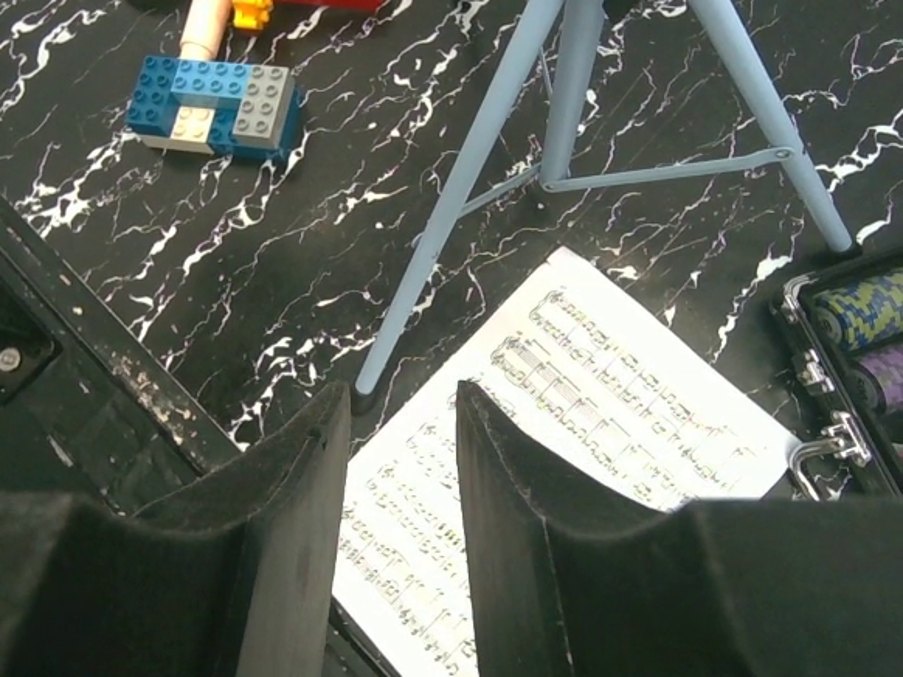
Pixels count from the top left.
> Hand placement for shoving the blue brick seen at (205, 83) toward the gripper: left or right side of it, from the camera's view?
left
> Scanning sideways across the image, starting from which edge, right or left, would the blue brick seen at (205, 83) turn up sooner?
left
